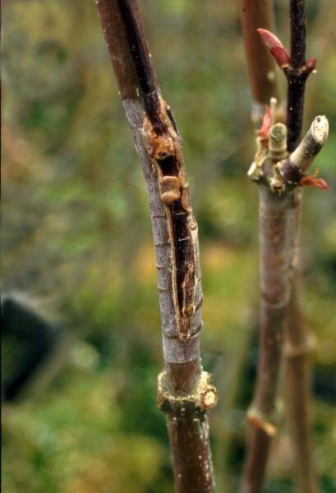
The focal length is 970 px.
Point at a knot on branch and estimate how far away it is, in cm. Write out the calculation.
Position in the image: (279, 159)
Endpoints: (251, 179), (328, 128)
Size in the image = sqrt((328 - 251)^2 + (179 - 128)^2) = 92 px
Physical size ≈ 2.7 cm
Distance = focal length * physical size / size in the image = 970 * 2.7 / 92 = 28.5 cm
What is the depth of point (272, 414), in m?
0.386
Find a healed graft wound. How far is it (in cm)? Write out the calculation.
Position in the image: (175, 214)
Endpoints: (160, 98), (191, 334)
Size in the image = sqrt((191 - 160)^2 + (334 - 98)^2) = 238 px
Physical size ≈ 6.0 cm
Distance = focal length * physical size / size in the image = 970 * 6.0 / 238 = 24.5 cm
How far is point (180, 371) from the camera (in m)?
0.267
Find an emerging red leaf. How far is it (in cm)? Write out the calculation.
Position in the image: (275, 48)
Endpoints: (261, 29), (287, 65)
Size in the image = sqrt((287 - 261)^2 + (65 - 29)^2) = 44 px
Physical size ≈ 1.3 cm
Distance = focal length * physical size / size in the image = 970 * 1.3 / 44 = 28.7 cm
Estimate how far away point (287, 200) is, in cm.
29.8
